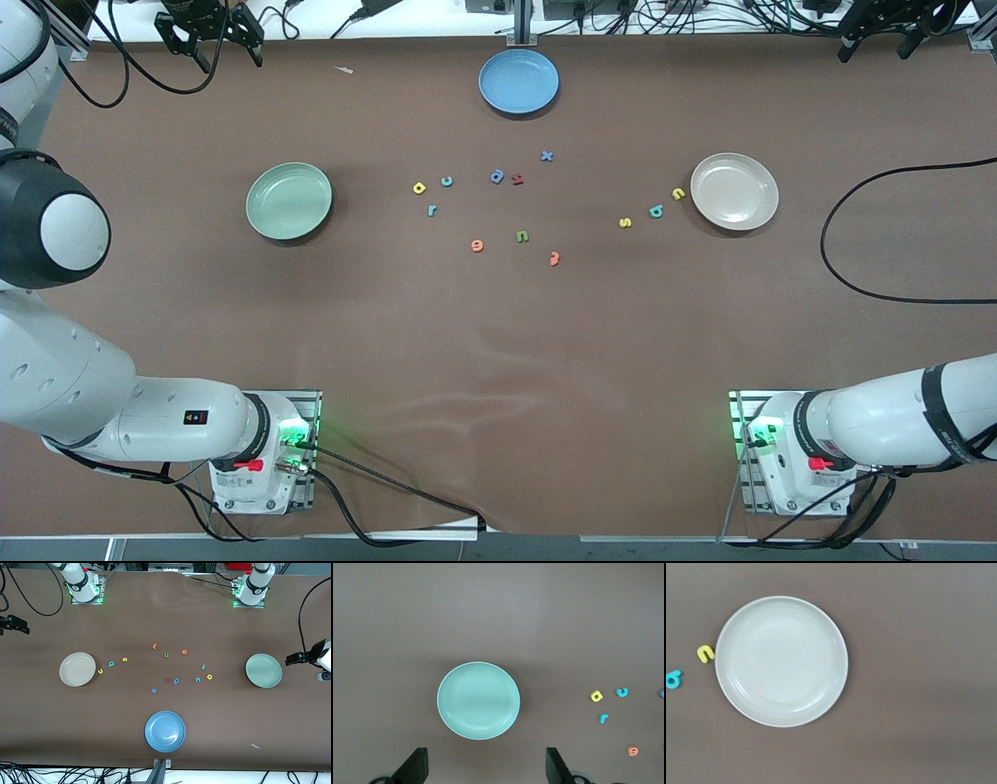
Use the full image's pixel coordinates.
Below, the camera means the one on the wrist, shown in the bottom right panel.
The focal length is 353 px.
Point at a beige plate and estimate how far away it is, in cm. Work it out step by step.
Location: (781, 660)
Edges: (715, 661), (848, 661)
Apparent size = 848 - 715 = 133 px
Real size: about 20.1 cm
Distance = focal length * real size / apparent size = 353 * 20.1 / 133 = 53.3 cm
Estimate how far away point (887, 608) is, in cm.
52.5
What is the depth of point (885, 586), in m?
0.516
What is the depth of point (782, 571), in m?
0.513
